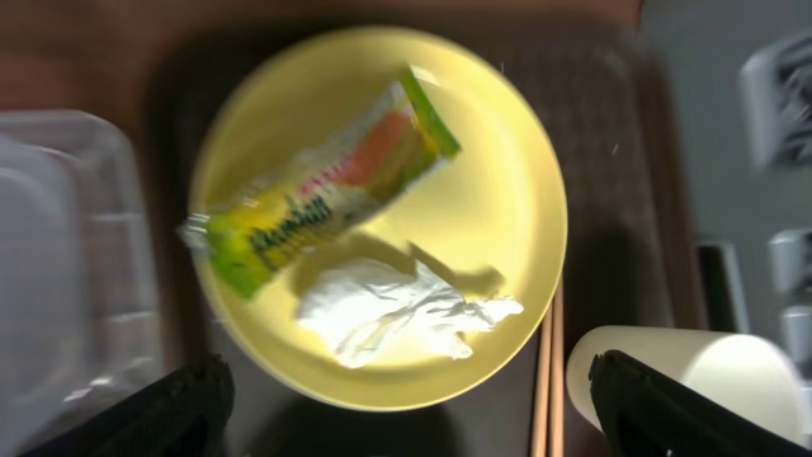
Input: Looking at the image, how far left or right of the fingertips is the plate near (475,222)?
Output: 3.7 centimeters to the right
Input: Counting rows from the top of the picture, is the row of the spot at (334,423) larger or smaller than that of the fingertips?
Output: larger
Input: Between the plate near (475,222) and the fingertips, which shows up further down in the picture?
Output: the fingertips
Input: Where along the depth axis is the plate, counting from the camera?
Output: 22.9 centimeters
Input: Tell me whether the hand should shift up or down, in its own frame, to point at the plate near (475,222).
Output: down
